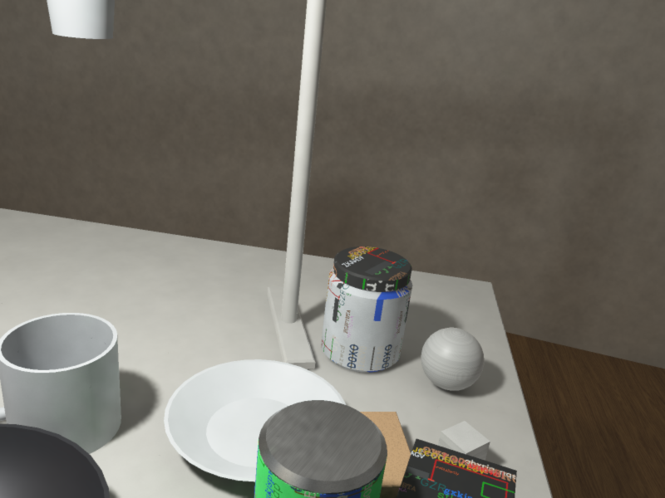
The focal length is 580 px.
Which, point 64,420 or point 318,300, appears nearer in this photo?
point 64,420

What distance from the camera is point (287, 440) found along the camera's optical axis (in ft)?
1.059

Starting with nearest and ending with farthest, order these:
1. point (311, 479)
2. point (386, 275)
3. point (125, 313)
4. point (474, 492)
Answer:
point (311, 479) → point (474, 492) → point (386, 275) → point (125, 313)

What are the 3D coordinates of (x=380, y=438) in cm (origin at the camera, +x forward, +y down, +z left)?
(33.2, 11.0, -2.8)

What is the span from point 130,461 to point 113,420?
0.037 m

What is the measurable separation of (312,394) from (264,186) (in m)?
2.252

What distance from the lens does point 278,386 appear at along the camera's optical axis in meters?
0.528

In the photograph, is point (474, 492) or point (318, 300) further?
point (318, 300)

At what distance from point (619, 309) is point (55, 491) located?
2.485 meters

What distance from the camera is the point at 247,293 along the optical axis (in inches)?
27.86

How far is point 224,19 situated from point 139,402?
229.5cm

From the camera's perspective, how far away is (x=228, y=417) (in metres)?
0.491

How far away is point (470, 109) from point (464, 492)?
214.7 centimetres

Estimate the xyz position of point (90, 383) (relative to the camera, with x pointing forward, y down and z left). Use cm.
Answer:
(42.1, 9.8, 17.7)

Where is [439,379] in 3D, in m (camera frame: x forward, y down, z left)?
(0.545, 0.124, -0.101)

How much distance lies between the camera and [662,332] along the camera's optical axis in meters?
2.418

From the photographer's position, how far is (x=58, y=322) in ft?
1.544

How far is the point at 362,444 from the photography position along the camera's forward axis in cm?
32.6

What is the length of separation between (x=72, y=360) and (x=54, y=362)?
0.046 feet

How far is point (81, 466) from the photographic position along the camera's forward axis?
0.384m

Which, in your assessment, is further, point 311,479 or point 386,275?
point 386,275

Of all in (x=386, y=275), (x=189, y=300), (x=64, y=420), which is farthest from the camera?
(x=189, y=300)

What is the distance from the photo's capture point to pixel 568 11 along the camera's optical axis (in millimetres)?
2108
